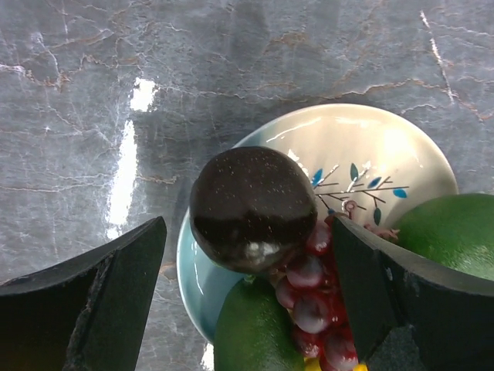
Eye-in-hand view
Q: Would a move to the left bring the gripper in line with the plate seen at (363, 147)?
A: No
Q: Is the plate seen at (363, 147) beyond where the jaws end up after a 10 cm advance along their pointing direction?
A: No
